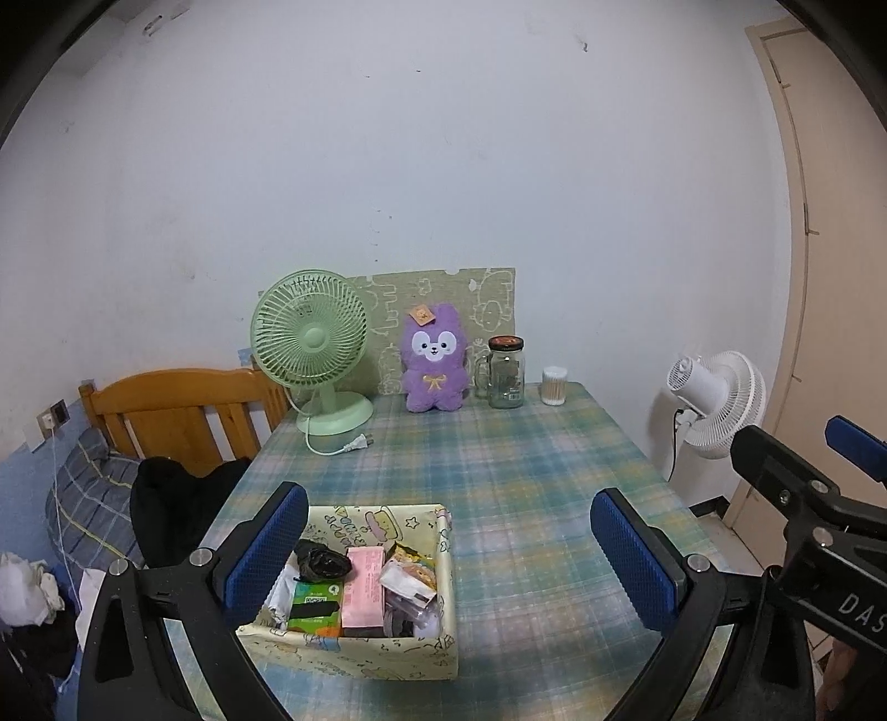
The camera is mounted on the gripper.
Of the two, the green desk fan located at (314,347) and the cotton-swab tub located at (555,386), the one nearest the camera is the green desk fan.
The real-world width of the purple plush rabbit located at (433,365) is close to thirteen centimetres.
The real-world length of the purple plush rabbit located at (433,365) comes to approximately twenty-two centimetres.
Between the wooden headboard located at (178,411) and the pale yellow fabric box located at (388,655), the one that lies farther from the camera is the wooden headboard.
